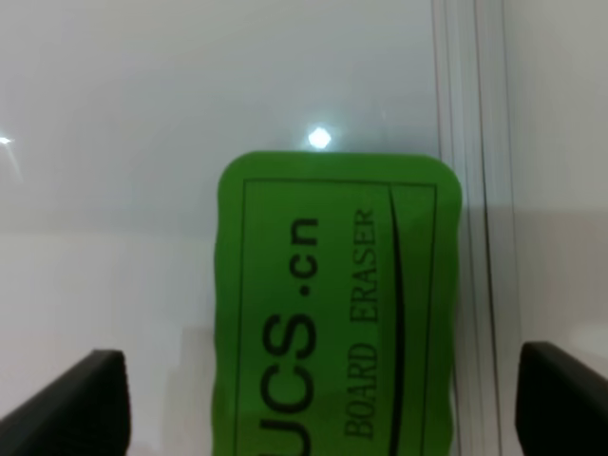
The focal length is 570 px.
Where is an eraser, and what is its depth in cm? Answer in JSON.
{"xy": [332, 314], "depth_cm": 14.8}
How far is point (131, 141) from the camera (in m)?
0.18
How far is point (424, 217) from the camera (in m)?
0.14
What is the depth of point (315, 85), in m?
0.17
